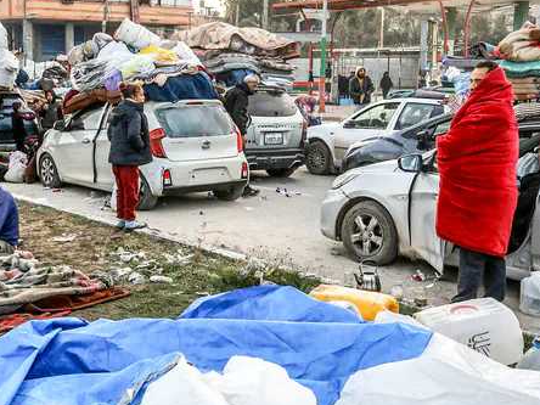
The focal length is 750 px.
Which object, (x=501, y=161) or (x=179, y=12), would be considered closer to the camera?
(x=501, y=161)

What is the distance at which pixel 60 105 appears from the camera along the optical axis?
58.2 feet

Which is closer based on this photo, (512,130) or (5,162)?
(512,130)

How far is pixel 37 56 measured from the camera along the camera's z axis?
53.2m

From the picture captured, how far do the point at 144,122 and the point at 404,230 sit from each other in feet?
12.2

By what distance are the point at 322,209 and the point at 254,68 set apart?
9508mm

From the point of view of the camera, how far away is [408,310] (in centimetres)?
636

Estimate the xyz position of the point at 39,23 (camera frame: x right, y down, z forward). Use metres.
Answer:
(-16.62, -12.93, 53.02)

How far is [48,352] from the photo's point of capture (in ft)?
12.3

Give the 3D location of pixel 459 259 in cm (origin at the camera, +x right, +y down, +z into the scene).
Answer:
(168, 51, 686)

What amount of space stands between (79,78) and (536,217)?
26.6 ft

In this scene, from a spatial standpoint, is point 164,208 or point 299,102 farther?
point 299,102

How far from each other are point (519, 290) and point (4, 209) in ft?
17.1

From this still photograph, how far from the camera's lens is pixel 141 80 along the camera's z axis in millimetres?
10690

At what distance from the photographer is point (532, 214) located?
6779 millimetres

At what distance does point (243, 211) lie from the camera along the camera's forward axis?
10.9 meters

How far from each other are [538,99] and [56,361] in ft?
17.8

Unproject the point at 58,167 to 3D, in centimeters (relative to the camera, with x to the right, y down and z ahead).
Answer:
(-361, -61, 1256)

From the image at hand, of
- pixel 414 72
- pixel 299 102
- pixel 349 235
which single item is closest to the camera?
pixel 349 235

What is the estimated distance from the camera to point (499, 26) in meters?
62.1

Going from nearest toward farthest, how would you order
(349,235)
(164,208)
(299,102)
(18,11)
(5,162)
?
(349,235) < (164,208) < (5,162) < (299,102) < (18,11)

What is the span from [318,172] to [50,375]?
11.4 meters

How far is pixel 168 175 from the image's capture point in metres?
10.3
